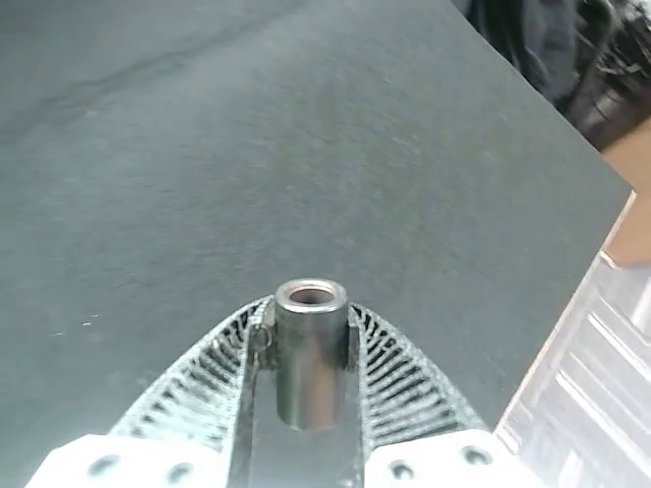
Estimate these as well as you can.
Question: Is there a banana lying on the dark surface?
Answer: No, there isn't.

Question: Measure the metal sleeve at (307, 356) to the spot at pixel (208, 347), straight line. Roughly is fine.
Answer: around 3 centimetres

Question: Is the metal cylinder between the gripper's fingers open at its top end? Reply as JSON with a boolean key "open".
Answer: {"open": true}

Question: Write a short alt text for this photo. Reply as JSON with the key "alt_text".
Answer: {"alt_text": "A gripper with ribbed fingers around a hollow metal cylinder above a dark grey surface"}

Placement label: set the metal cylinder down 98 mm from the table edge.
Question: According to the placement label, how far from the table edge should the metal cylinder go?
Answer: The label says it should go 98 mm from the table edge.

